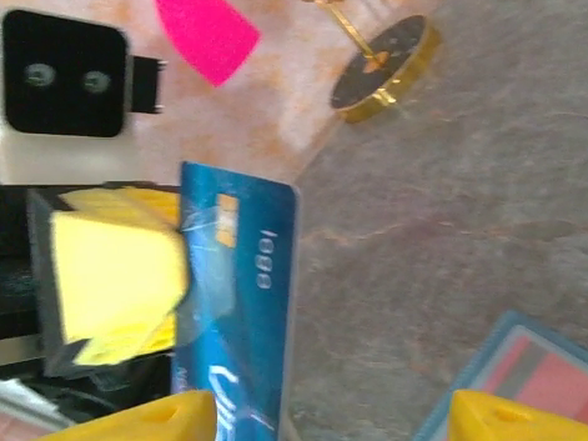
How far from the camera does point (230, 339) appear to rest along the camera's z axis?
4.26 inches

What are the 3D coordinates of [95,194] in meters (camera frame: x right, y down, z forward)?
(-0.064, -0.008, 0.164)

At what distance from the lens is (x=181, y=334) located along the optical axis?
0.129m

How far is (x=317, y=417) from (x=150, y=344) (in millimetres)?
216

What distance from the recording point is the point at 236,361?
107 mm

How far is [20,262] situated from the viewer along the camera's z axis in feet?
0.574

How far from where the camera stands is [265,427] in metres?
0.099

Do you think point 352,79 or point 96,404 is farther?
point 352,79

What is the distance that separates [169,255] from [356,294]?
27.4 cm

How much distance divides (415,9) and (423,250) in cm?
44.8

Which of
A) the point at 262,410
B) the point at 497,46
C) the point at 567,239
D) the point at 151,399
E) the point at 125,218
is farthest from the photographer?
the point at 497,46

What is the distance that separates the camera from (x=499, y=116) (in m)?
0.376

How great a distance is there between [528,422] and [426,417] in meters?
0.212

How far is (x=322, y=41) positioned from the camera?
0.677m

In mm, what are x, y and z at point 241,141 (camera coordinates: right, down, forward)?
(-71, -108, 683)

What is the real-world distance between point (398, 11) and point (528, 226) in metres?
0.508

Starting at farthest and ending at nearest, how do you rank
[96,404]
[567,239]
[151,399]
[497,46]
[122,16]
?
1. [122,16]
2. [497,46]
3. [151,399]
4. [96,404]
5. [567,239]

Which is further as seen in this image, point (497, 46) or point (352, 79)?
point (352, 79)

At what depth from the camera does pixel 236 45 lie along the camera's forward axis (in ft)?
1.758

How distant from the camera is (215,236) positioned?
0.112 meters

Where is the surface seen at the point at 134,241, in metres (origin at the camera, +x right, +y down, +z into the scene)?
(-0.040, 0.005, 0.126)

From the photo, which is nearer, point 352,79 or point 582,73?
point 582,73

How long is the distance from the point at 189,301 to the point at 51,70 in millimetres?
108
